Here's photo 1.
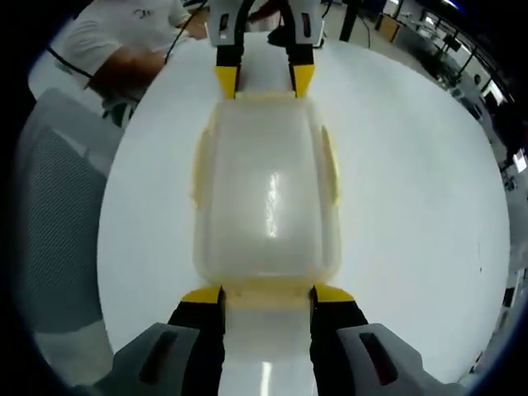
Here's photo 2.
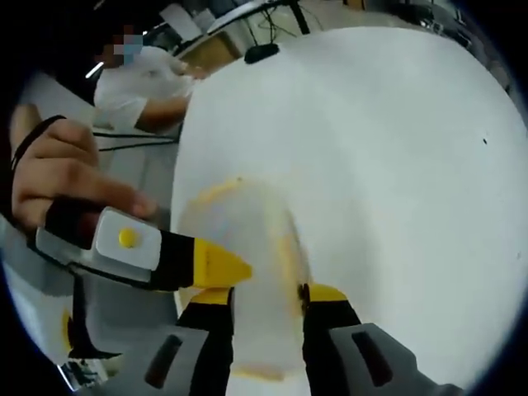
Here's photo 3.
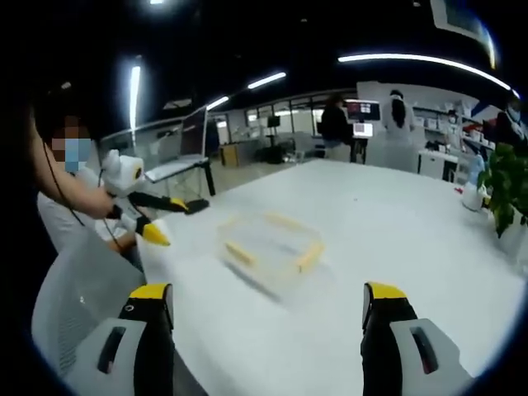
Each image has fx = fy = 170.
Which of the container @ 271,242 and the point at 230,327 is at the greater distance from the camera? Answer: My answer is the container @ 271,242.
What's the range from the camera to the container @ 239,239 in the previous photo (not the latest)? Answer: I'd estimate 21.7cm.
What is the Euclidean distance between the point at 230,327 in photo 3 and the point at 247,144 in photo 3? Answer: Around 494.8cm.
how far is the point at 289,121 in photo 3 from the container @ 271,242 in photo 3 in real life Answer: 520.5cm or so.
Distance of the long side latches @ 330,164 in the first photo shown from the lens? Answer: Estimated at 14.7cm.
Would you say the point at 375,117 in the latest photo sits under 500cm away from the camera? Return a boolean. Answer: true
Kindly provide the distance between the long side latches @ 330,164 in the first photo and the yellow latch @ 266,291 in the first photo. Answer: Roughly 12.0cm.
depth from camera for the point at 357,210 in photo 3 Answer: Estimated at 46.9cm.
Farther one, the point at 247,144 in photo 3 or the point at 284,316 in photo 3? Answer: Probably the point at 247,144 in photo 3.
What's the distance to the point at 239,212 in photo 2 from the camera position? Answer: Estimated at 22.9cm.
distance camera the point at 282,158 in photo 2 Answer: 22.9cm.
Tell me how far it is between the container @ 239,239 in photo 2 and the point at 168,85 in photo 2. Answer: Close to 76.1cm.
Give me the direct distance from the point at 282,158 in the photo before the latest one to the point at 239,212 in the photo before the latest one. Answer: Just about 9.3cm.
